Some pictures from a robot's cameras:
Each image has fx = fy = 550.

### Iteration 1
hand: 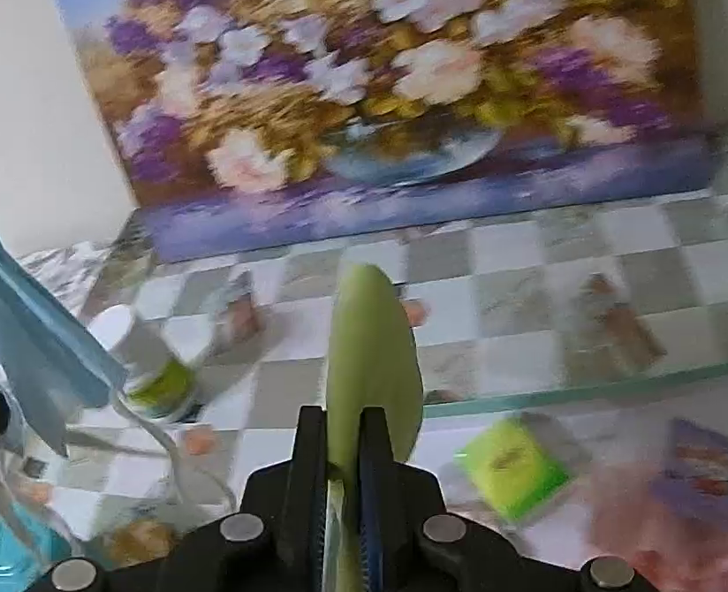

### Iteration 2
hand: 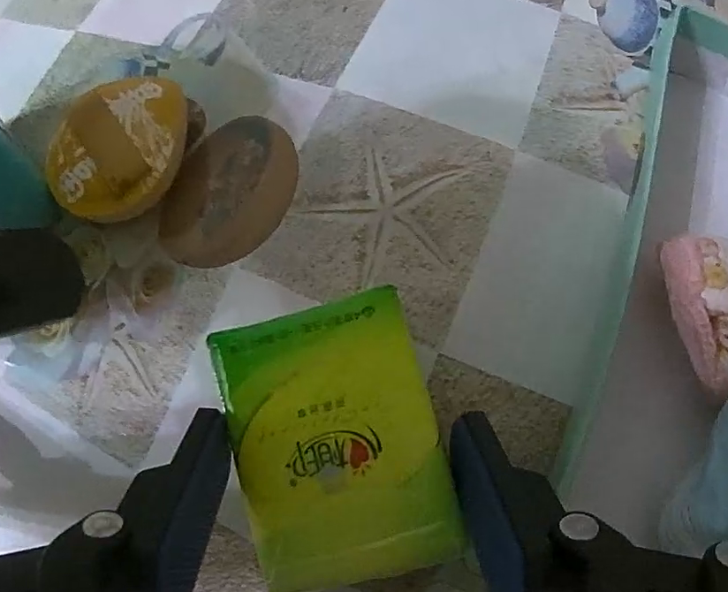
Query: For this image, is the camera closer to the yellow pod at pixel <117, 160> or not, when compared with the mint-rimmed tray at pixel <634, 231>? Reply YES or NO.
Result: NO
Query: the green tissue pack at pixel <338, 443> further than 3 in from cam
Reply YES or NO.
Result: YES
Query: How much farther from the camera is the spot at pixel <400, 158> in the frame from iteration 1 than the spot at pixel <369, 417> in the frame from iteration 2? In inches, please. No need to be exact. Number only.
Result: 15
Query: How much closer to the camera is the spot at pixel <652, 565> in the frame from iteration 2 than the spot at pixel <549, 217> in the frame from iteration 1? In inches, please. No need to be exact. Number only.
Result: 16
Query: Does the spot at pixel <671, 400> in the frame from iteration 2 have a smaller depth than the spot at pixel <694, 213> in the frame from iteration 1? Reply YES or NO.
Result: YES
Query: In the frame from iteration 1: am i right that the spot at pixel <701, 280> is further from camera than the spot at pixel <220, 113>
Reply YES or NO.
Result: NO
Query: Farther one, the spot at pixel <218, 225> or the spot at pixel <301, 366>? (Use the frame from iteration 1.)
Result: spot at pixel <218, 225>
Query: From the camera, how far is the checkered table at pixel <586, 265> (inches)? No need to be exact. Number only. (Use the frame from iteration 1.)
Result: 17
